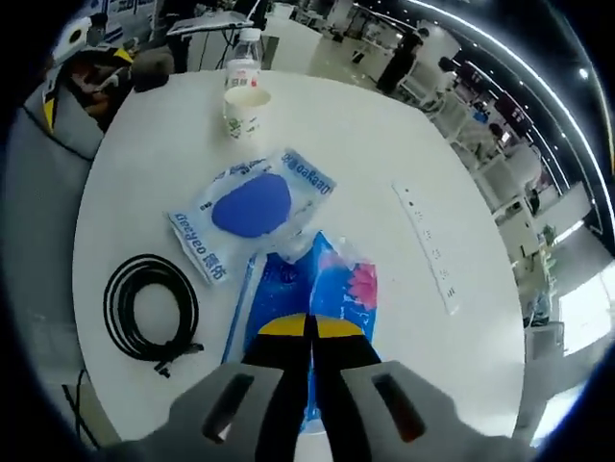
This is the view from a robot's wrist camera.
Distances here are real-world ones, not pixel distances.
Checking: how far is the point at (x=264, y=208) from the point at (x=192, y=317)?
Just about 15.2 cm.

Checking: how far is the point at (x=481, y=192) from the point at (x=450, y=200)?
Just about 144.4 cm.

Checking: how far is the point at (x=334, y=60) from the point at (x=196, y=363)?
Just about 474.2 cm.

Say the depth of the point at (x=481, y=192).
Its depth is about 131.3 cm.

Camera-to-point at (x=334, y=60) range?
About 315.1 cm.

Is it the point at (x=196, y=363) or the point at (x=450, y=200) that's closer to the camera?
The point at (x=196, y=363) is closer to the camera.

